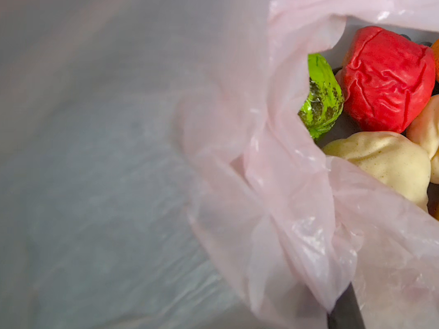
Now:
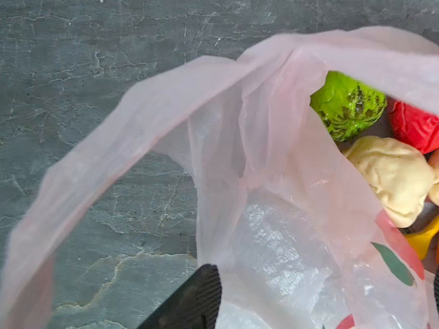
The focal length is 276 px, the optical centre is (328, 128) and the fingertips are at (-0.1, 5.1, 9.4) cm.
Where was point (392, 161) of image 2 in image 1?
[375, 162]
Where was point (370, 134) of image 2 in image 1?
[331, 140]
